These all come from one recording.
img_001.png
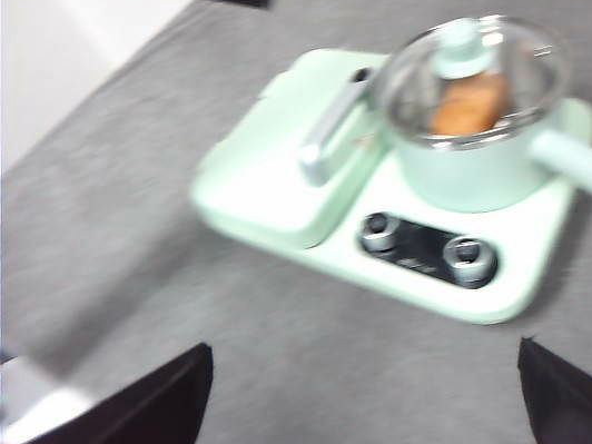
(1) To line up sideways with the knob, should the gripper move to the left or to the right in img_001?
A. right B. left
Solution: A
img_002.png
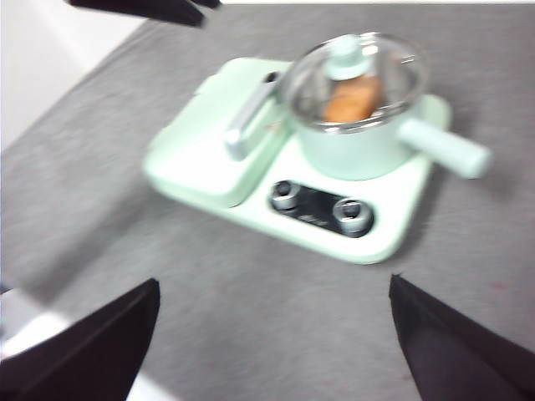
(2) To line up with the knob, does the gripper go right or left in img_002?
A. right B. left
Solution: A
